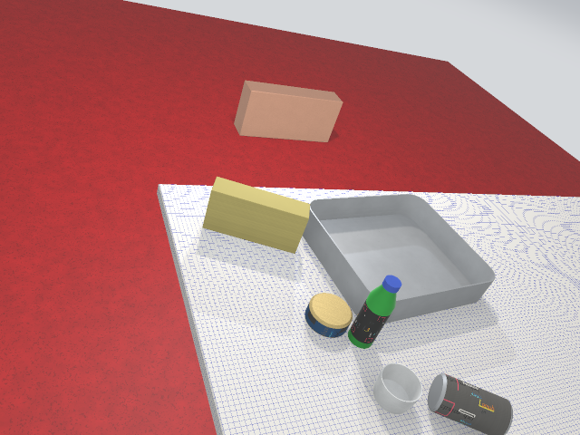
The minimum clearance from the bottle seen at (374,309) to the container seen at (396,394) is 62 mm.
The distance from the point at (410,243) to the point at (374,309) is 407 mm.
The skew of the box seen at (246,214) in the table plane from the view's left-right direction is 5°.
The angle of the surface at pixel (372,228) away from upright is 90°.
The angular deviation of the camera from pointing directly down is 55°.
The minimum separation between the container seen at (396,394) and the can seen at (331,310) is 98 mm.
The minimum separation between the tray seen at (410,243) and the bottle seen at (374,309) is 20 mm.
